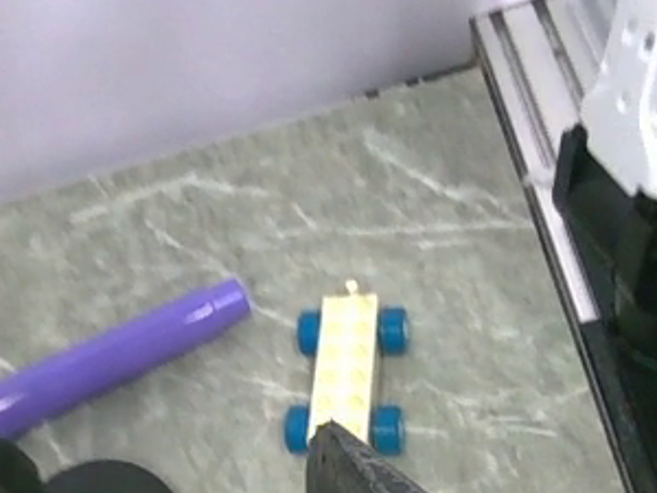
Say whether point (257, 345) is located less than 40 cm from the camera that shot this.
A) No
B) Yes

A) No

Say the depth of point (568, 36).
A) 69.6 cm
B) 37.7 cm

A) 69.6 cm

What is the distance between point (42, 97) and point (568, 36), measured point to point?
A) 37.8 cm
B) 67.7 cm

A) 37.8 cm

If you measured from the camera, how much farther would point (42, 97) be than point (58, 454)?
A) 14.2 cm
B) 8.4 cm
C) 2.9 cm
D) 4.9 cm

A) 14.2 cm

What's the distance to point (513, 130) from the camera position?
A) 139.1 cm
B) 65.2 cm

B) 65.2 cm

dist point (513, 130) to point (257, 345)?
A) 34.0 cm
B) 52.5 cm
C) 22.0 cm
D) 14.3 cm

C) 22.0 cm

